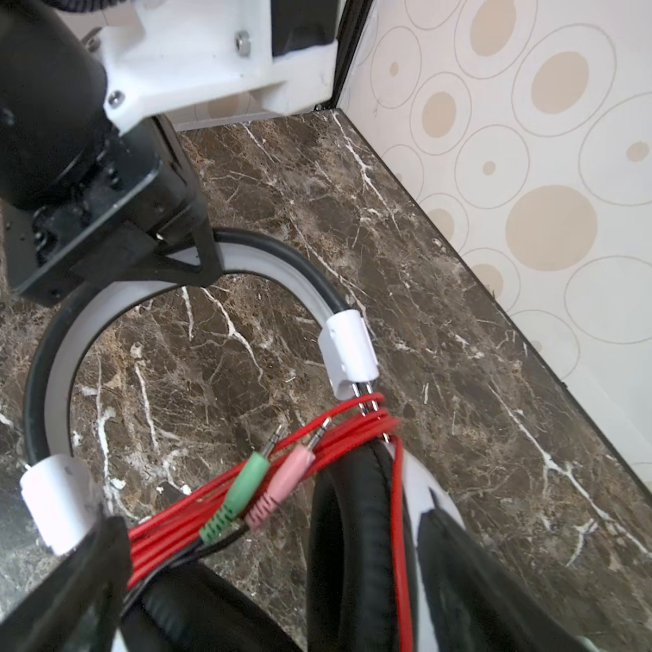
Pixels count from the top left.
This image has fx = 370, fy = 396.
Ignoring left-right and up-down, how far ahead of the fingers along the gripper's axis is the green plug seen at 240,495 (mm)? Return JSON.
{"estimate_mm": 34}
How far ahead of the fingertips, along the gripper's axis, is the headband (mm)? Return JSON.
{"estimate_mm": 132}
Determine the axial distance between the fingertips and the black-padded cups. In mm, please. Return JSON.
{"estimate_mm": 25}
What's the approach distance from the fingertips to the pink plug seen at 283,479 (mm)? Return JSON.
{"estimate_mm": 41}
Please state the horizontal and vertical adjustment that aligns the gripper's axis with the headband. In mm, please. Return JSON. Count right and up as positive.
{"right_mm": 8, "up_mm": 22}
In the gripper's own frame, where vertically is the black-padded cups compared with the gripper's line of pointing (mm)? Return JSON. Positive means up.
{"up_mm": -40}
